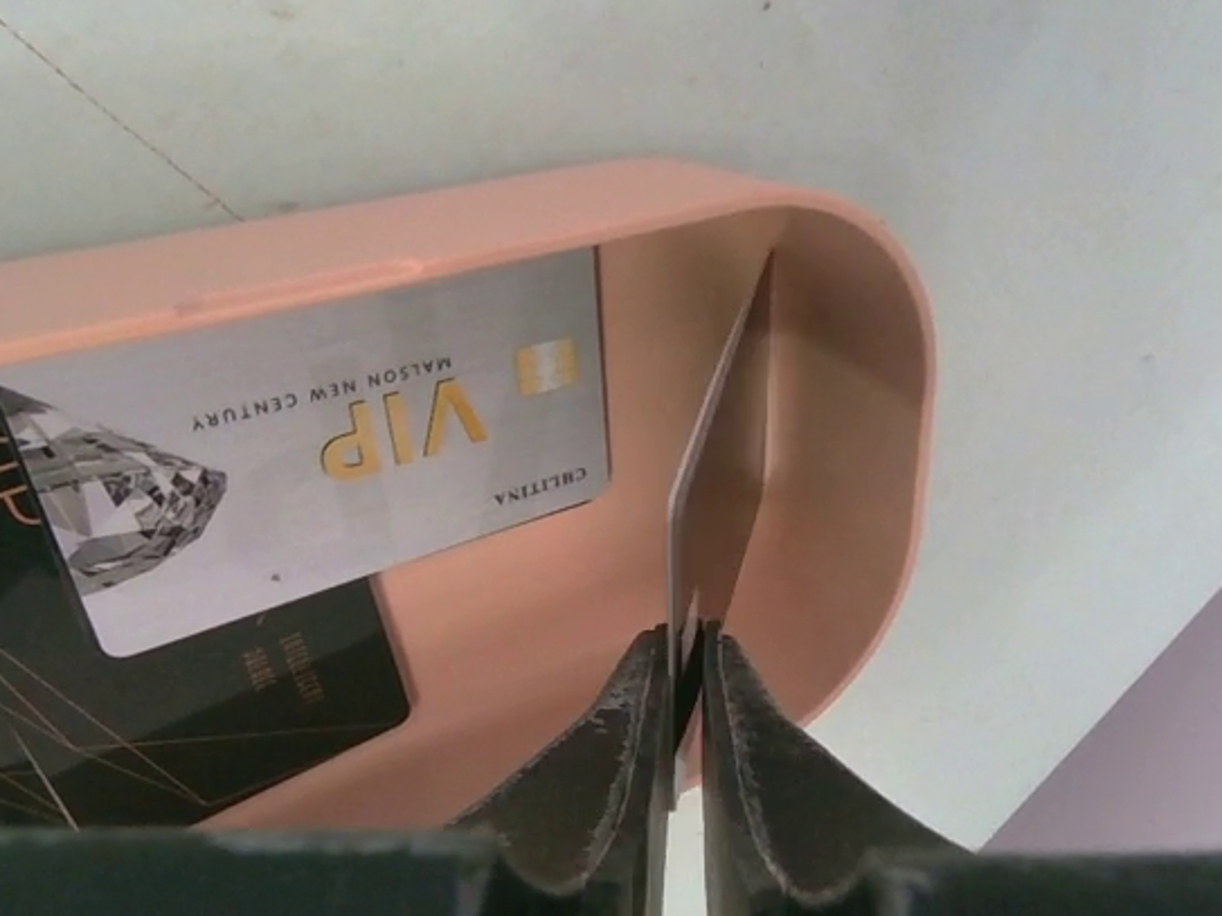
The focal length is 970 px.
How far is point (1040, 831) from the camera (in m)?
0.40
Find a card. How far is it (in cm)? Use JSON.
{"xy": [271, 451], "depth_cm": 14.1}
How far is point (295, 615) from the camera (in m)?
0.16
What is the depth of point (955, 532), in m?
0.26
